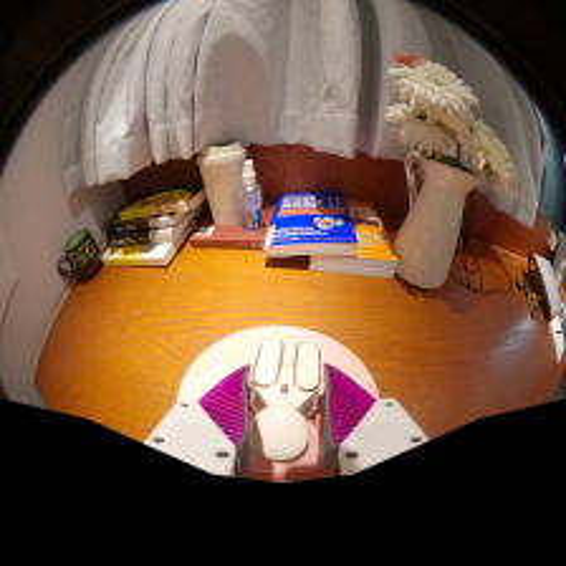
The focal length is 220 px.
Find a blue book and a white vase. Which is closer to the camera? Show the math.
Blue book: at (317, 223), depth ≈ 37.1 cm
White vase: at (425, 243), depth ≈ 29.4 cm
Depths: 29.4 < 37.1
Closer to the camera: white vase
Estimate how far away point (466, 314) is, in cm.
28.8
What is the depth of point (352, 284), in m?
0.345
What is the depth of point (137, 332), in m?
0.275
